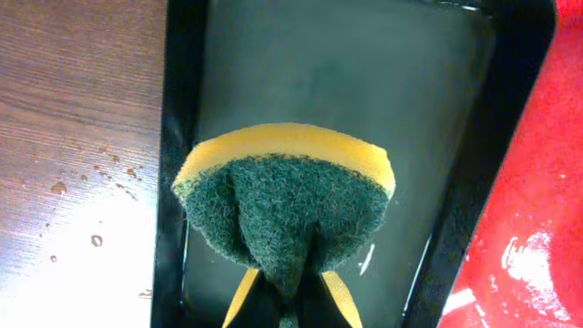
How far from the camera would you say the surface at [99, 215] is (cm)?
23.7
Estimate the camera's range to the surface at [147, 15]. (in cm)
19.5
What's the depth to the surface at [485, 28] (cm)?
17.2
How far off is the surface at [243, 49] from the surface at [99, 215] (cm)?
17.6
